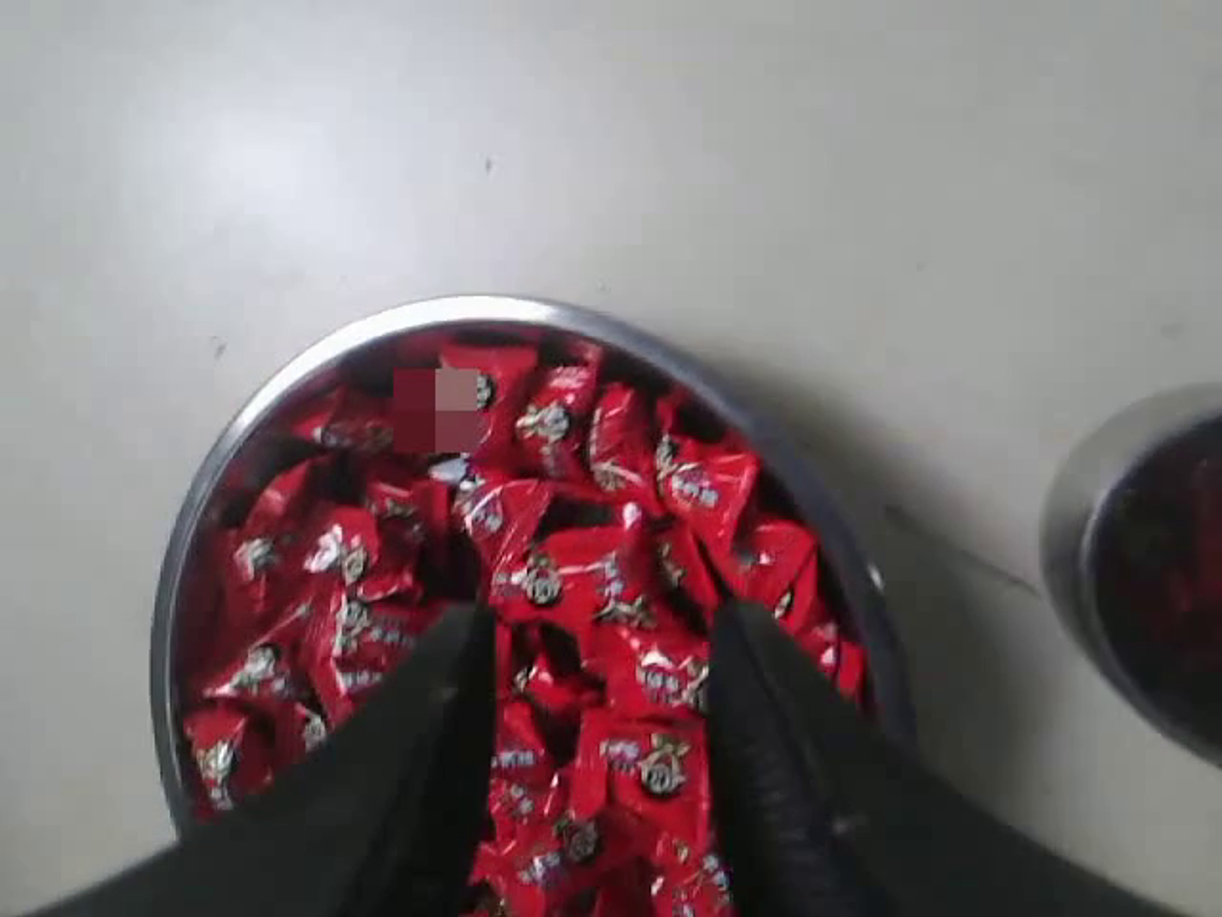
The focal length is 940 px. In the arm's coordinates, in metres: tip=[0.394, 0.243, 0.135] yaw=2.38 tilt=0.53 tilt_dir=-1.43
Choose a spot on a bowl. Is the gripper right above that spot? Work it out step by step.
Bowl: pixel (457, 308)
Going straight down, the gripper lands at: (808, 530)
Gap right in the picture ≈ -0.096 m
Gap up in the picture ≈ 0.056 m
Picture right, in the arm's axes = (cos(yaw), sin(yaw)) = (cos(2.38), sin(2.38)) = (-0.724, 0.690)
Picture up, in the arm's axes = (-sin(yaw), cos(yaw)) = (-0.690, -0.724)
Move = gap right × picture right + gap up × picture up = -0.096 × (-0.724, 0.690) + 0.056 × (-0.690, -0.724) = (0.031, -0.107) m
Target = tip + move = (0.394, 0.243) + (0.031, -0.107) = (0.425, 0.136) m
Length of the move = √(0.031² + (-0.107)²) = 0.111 m
Lined up (within 0.02 m)? 0.111 ≥ 0.02, so no
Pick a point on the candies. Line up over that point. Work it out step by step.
Candies: pixel (571, 554)
Going straight down, the gripper lands at: (808, 530)
Gap right in the picture ≈ -0.065 m
Gap up in the picture ≈ -0.012 m
Picture right, in the arm's axes = (cos(yaw), sin(yaw)) = (cos(2.38), sin(2.38)) = (-0.724, 0.690)
Picture up, in the arm's axes = (-sin(yaw), cos(yaw)) = (-0.690, -0.724)
Move = gap right × picture right + gap up × picture up = -0.065 × (-0.724, 0.690) + (-0.012) × (-0.690, -0.724) = (0.055, -0.036) m
Target = tip + move = (0.394, 0.243) + (0.055, -0.036) = (0.449, 0.207) m
Length of the move = √(0.055² + (-0.036)²) = 0.066 m
Lined up already (within 0.02 m)? 0.066 ≥ 0.02, so no
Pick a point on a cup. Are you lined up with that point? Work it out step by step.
Cup: pixel (1116, 574)
Going straight down, the gripper lands at: (808, 530)
Gap right in the picture ≈ 0.064 m
Gap up in the picture ≈ 0.004 m
Picture right, in the arm's axes = (cos(yaw), sin(yaw)) = (cos(2.38), sin(2.38)) = (-0.724, 0.690)
Picture up, in the arm's axes = (-sin(yaw), cos(yaw)) = (-0.690, -0.724)
Move = gap right × picture right + gap up × picture up = 0.064 × (-0.724, 0.690) + 0.004 × (-0.690, -0.724) = (-0.049, 0.041) m
Target = tip + move = (0.394, 0.243) + (-0.049, 0.041) = (0.345, 0.284) m
Length of the move = √((-0.049)² + 0.041²) = 0.064 m
Lined up (within 0.02 m)? 0.064 ≥ 0.02, so no
